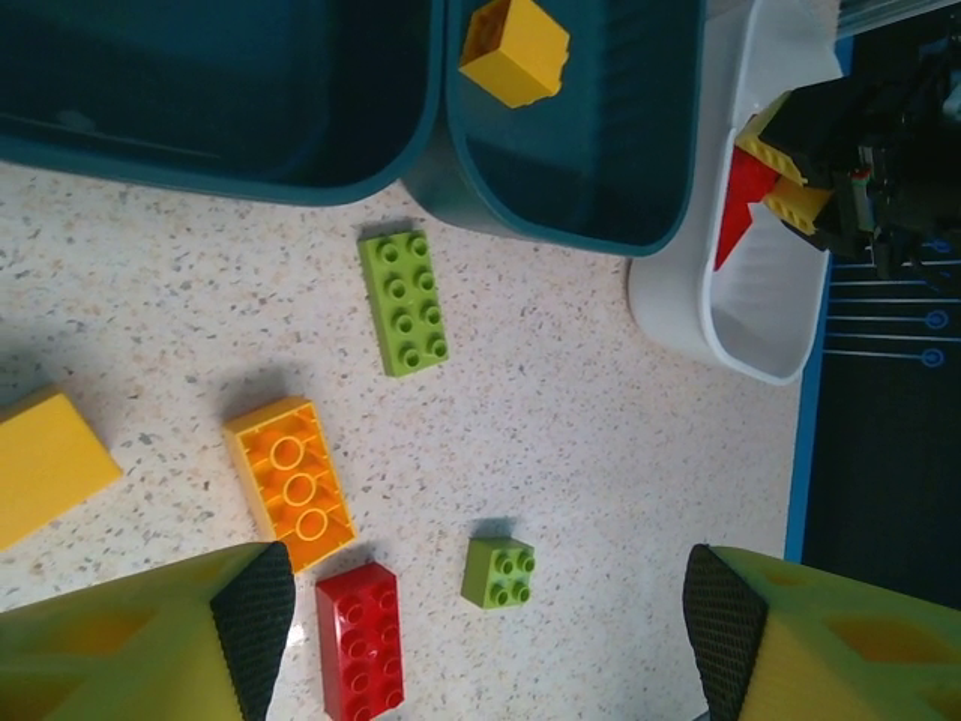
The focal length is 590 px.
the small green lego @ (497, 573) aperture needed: 4 centimetres
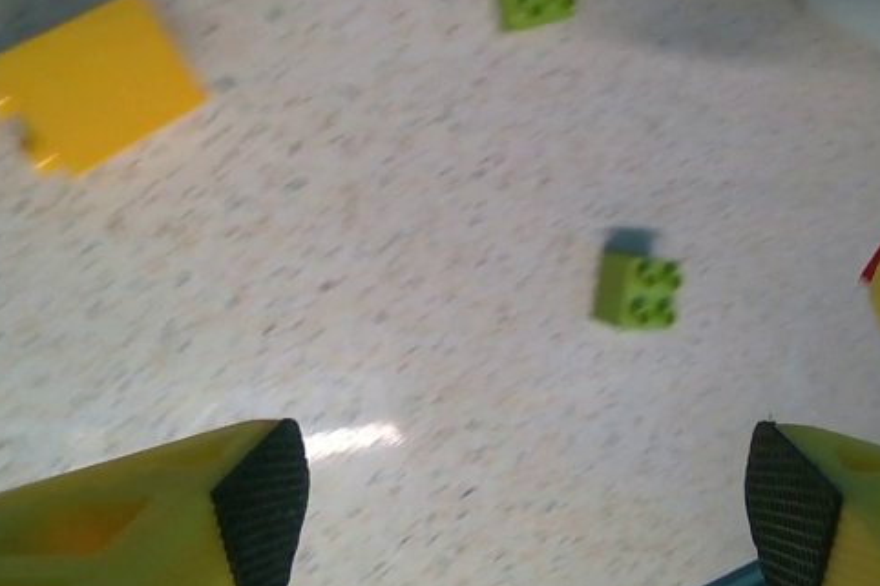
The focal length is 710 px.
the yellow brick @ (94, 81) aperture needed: 4 centimetres
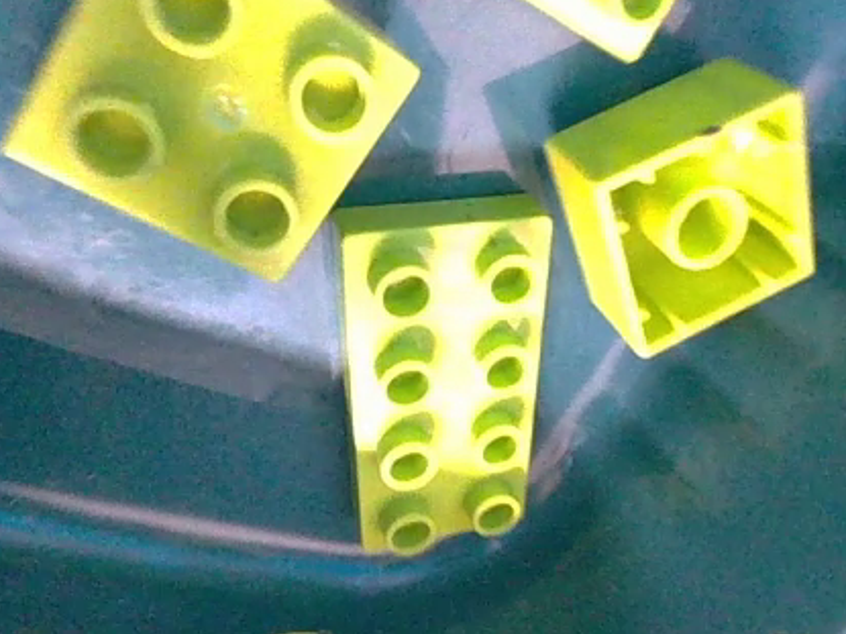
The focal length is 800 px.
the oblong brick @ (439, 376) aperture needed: 3 centimetres
